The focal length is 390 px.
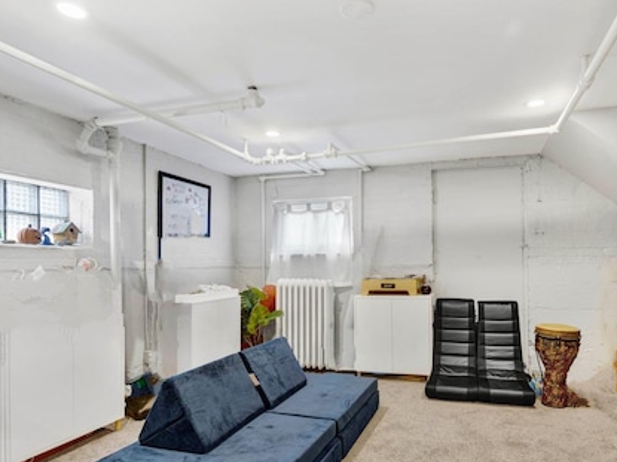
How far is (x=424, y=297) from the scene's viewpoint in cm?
427

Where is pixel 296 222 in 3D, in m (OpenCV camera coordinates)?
(-0.12, -0.10, 5.30)

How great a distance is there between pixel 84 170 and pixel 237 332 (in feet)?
7.01

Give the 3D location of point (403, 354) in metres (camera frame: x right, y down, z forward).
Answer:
(1.11, 1.43, 4.31)

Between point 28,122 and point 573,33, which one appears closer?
point 573,33

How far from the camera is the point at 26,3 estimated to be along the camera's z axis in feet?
6.88

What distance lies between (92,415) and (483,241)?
4.15 m

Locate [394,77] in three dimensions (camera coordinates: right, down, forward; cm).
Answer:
(59, -100, 263)

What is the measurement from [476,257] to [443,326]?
0.93 meters

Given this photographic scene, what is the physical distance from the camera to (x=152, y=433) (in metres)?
2.34

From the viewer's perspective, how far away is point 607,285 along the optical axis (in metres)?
3.78

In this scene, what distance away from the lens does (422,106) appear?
306cm

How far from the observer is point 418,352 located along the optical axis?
4.24m

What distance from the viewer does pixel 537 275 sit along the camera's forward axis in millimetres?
4119

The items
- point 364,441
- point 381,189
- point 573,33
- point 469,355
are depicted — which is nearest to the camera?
point 573,33

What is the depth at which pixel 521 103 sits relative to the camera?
2.89 metres

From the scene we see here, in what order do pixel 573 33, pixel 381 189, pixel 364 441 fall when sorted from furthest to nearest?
pixel 381 189 > pixel 364 441 > pixel 573 33

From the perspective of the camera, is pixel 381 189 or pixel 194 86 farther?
pixel 381 189

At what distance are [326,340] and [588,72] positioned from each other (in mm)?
3820

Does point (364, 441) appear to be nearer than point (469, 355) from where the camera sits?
Yes

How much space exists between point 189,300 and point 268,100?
6.97 ft

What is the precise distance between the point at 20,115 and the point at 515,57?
3400mm

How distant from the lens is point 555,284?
4.03 metres
